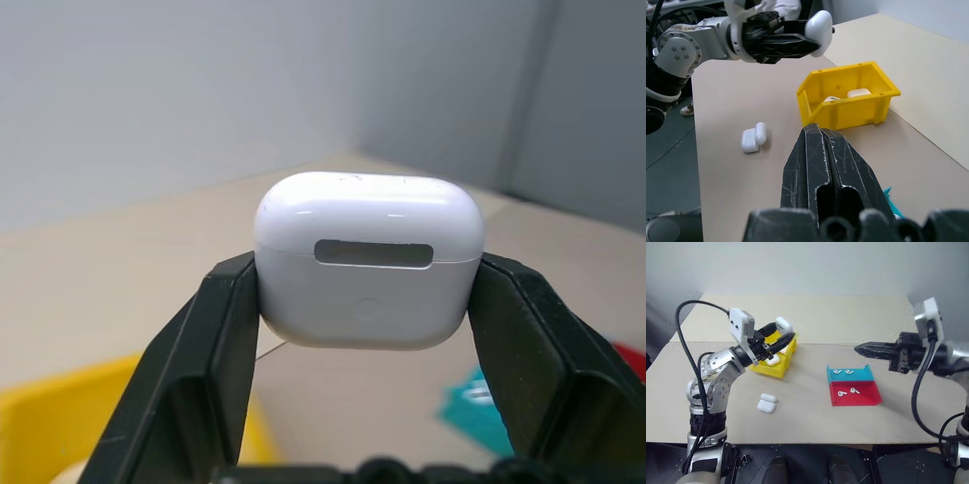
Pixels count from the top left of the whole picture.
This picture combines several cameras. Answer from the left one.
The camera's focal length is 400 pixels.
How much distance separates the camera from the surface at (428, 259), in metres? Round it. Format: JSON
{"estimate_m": 0.08}

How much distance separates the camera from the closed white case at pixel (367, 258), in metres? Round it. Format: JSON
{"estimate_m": 0.08}

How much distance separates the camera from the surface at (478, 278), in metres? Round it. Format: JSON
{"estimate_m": 0.09}

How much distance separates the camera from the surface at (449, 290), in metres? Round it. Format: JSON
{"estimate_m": 0.08}

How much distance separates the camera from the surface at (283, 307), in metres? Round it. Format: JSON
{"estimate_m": 0.09}

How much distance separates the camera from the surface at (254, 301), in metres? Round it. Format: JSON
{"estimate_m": 0.09}

